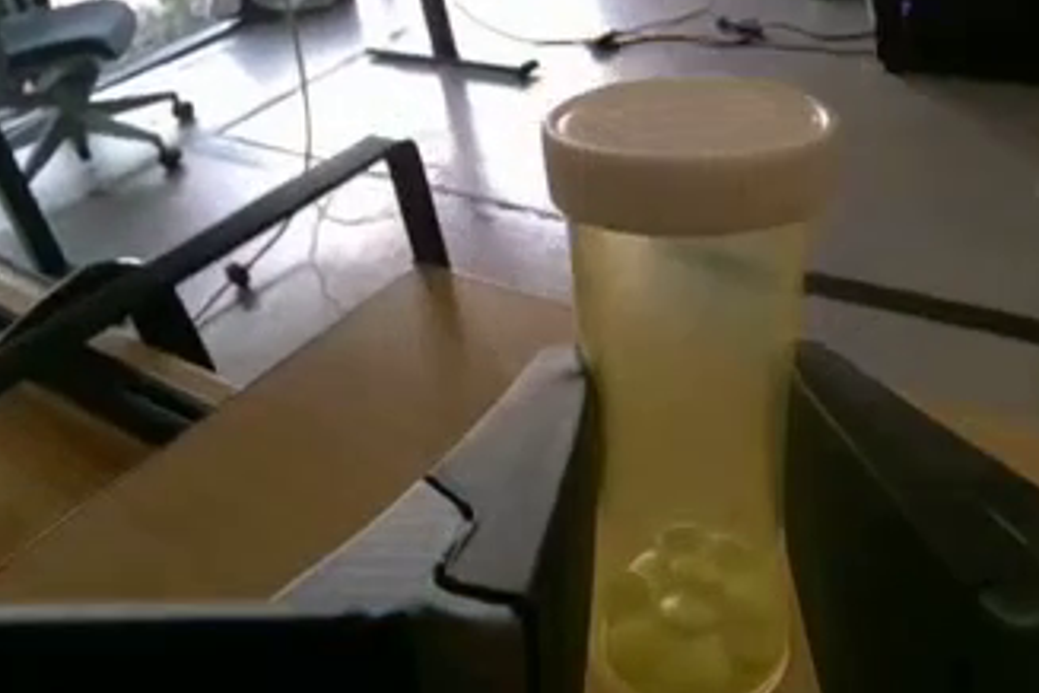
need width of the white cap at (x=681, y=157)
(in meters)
0.024 meters

